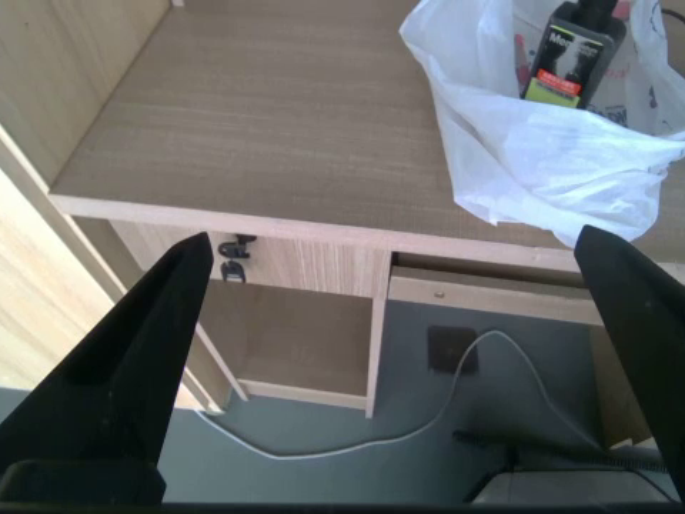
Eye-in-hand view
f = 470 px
**What distance separates the spot at pixel <229, 139> from the shopping bag at <548, 136> (centimeters)? No need to be exact. Reply in plain English.**
About 27 cm, straight-line.

**Roughly how far is the spot at pixel <193, 389> from the spot at pixel <453, 184> in the actual scene (centimeters)? No need to be exact. Reply in plain English.**
They're about 59 cm apart.

**From where this photo was taken, how far away is the shopping bag at <548, 136> (centimeters)? No need to be exact. Reply in plain English.**
Around 31 cm.

